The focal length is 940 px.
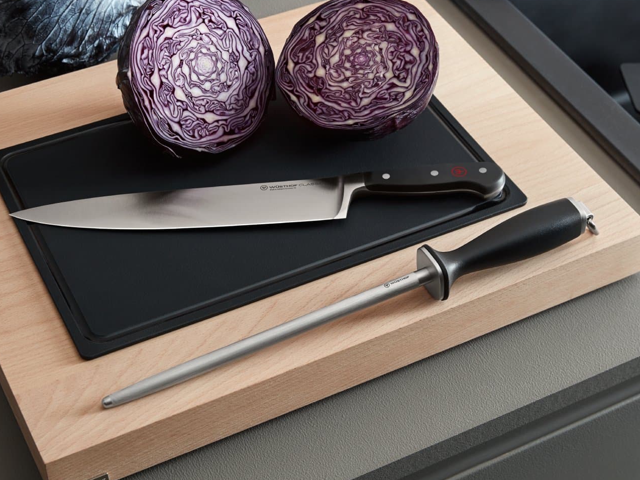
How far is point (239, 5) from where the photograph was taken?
81 centimetres

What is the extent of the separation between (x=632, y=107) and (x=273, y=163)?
23.6 inches

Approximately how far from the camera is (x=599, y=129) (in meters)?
0.90

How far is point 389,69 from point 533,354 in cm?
27

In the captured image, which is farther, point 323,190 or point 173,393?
point 323,190

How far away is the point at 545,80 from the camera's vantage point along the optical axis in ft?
3.11

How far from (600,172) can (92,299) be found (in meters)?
0.48

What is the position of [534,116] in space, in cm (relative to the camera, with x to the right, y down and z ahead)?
(20, -11, 86)

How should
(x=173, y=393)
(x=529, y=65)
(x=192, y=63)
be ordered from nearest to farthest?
1. (x=173, y=393)
2. (x=192, y=63)
3. (x=529, y=65)

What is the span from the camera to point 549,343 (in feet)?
2.46

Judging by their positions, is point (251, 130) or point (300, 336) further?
point (251, 130)

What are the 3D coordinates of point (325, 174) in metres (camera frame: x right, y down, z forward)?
(0.01, -0.06, 0.81)

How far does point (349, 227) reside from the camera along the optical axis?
0.77 metres

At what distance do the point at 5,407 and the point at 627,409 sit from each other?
515mm

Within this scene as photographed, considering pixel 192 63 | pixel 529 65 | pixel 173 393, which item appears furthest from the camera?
pixel 529 65

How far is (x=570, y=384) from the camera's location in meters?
0.72

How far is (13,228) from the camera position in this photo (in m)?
0.78

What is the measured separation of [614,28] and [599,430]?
57 centimetres

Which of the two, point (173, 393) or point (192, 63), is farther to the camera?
point (192, 63)

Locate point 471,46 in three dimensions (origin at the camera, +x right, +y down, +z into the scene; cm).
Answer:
(16, -21, 99)

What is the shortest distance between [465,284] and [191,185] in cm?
25

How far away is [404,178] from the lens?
79cm

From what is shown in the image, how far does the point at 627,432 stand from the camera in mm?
842
